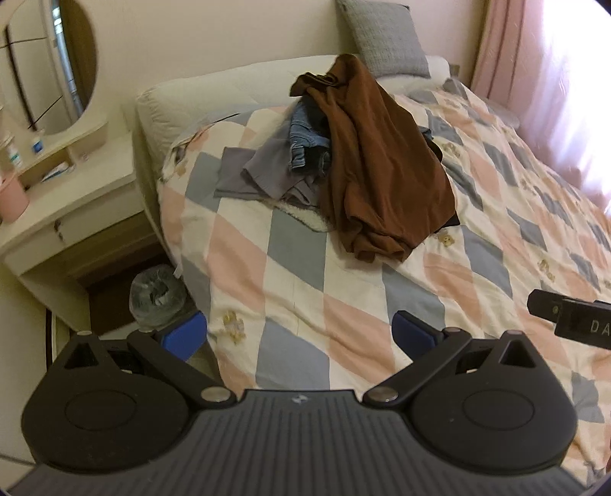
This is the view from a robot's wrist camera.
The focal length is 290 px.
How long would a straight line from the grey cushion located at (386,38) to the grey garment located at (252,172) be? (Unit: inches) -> around 34.5 in
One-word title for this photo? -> Bedroom
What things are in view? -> Bed, clothes, cushion, dressing table, mirror, bin, curtain, gripper
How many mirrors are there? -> There is one mirror.
